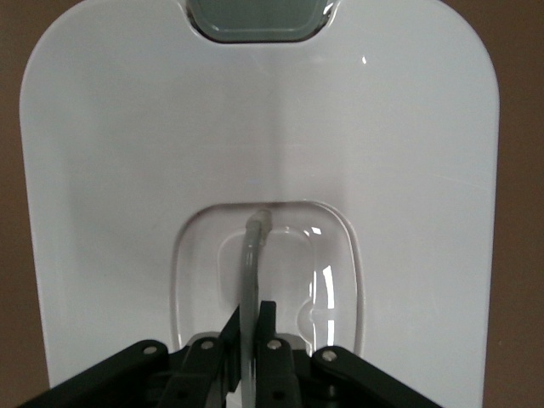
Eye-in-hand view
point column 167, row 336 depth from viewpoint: 179 mm.
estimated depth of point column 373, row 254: 170 mm.
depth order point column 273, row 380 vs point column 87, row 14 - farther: Point column 87, row 14.
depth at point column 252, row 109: 159 mm.
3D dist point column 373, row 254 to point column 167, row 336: 120 mm.
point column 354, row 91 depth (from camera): 158 mm.
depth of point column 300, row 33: 154 mm.
